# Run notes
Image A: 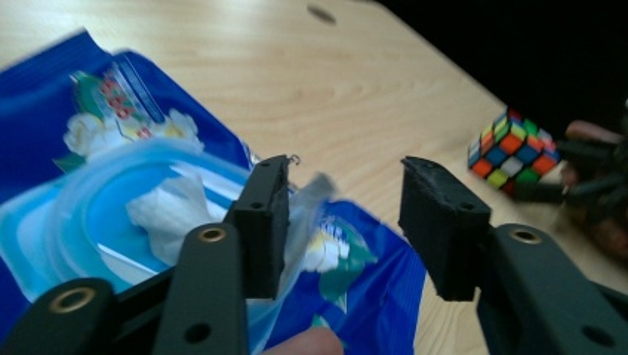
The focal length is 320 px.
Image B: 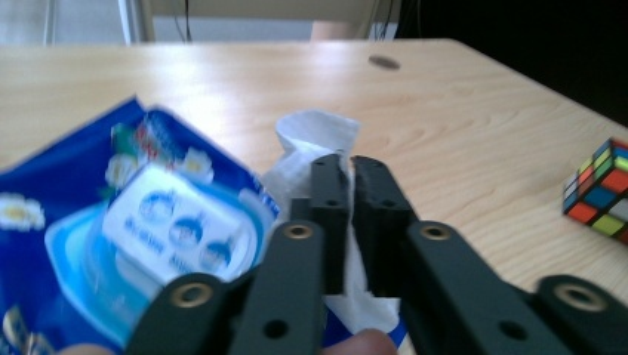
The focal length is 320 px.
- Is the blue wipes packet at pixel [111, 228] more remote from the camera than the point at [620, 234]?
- nope
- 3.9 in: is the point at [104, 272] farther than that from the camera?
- yep
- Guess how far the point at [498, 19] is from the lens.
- Somewhere near 41.9 in.
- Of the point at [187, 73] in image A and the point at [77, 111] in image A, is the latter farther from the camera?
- nope
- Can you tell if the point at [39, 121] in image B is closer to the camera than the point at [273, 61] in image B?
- yep
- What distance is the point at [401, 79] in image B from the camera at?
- 17.3 in.
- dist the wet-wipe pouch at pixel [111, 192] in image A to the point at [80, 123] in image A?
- Estimated: 1.2 in.
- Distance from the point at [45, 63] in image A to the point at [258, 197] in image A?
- roughly 4.9 in
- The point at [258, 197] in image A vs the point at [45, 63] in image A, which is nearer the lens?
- The point at [258, 197] in image A is nearer.
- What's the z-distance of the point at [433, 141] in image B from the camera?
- Roughly 13.0 in.
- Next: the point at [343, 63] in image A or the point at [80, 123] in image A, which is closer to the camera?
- The point at [80, 123] in image A is in front.
